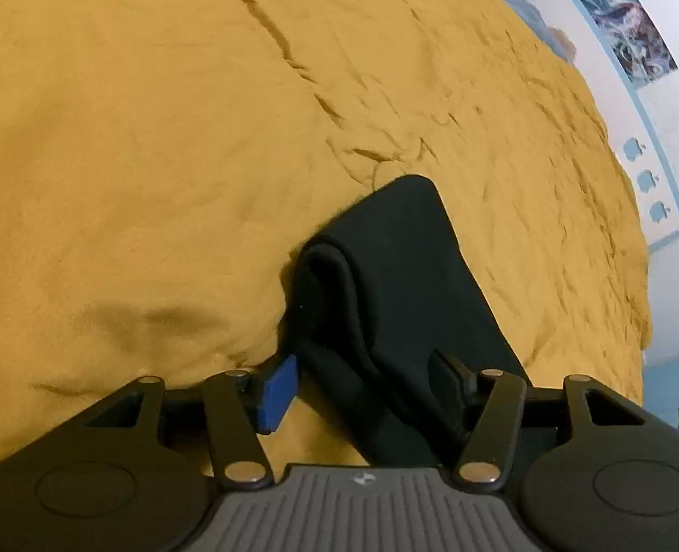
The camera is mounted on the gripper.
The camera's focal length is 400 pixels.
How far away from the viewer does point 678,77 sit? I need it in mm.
~1175 mm

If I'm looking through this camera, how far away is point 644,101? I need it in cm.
~133.4 cm

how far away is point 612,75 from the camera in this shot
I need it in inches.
~53.2 in

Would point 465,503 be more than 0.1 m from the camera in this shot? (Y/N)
N

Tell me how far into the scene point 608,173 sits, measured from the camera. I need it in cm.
~118.9 cm

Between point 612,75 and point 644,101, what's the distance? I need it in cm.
~20.6 cm

